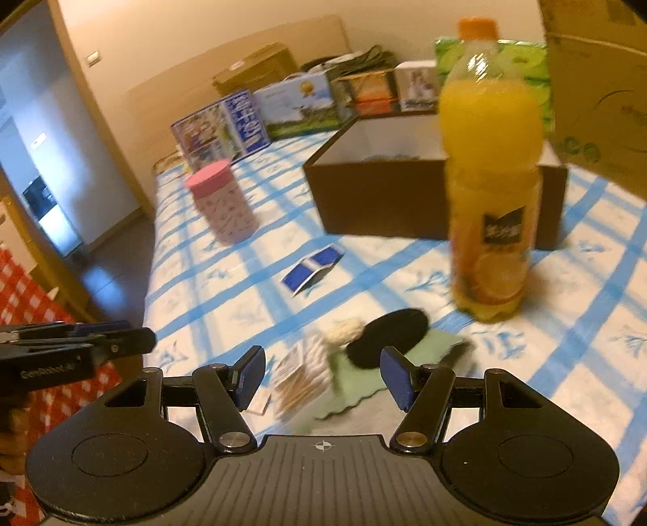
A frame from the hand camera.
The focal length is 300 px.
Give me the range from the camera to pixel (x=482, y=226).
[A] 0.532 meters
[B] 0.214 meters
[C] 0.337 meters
[B]
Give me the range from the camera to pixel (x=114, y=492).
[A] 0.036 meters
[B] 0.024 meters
[A]
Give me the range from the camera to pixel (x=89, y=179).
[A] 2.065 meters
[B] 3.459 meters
[A]
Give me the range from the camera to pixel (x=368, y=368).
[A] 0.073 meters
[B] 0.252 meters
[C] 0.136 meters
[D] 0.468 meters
[B]
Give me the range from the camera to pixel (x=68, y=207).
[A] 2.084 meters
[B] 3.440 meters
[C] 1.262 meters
[A]
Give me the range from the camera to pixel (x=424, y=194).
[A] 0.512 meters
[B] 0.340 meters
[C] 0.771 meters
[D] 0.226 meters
[B]
